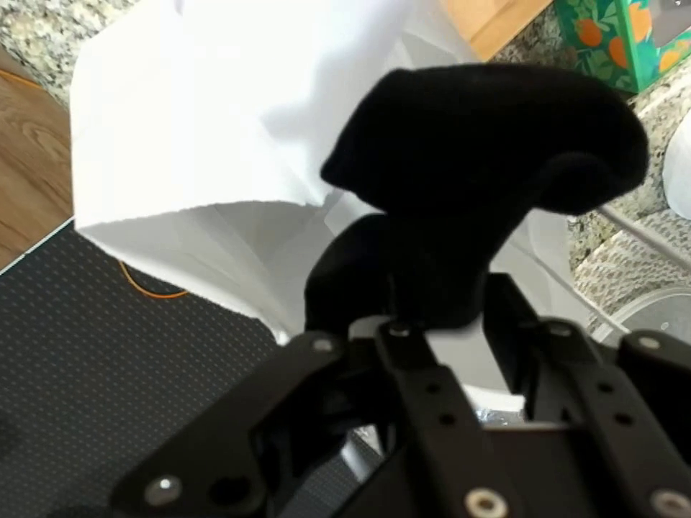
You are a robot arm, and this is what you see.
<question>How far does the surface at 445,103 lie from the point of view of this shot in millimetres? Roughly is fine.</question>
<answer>112</answer>
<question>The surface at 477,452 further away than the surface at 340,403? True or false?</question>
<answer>false</answer>
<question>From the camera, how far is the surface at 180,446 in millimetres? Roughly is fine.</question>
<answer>90</answer>
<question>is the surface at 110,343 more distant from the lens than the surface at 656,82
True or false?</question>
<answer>true</answer>
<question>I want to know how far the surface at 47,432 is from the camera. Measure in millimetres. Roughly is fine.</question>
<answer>1479</answer>
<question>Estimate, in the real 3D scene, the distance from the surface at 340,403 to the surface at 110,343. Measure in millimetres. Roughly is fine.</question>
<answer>1466</answer>
